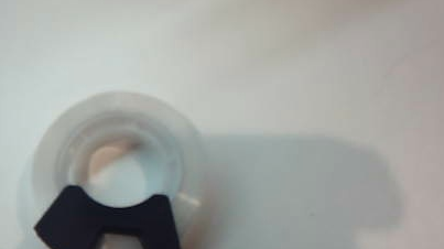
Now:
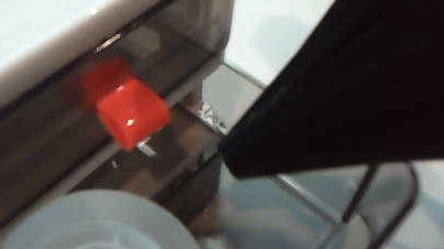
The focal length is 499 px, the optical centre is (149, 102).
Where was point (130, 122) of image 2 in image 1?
out of view
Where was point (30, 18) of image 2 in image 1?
out of view
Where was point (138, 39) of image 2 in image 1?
out of view
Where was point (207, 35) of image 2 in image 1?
out of view
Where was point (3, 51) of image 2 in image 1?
out of view
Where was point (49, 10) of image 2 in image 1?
out of view
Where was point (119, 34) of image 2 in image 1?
out of view
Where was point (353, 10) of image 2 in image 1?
out of view
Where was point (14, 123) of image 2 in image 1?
out of view
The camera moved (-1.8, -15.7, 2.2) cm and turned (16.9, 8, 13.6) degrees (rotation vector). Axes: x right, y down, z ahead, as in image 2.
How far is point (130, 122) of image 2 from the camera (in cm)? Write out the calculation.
In image 1: out of view, so can't triangulate
Depth ~ 13.7 cm
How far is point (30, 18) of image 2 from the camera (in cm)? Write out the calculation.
In image 1: out of view, so can't triangulate
Depth ~ 12.4 cm
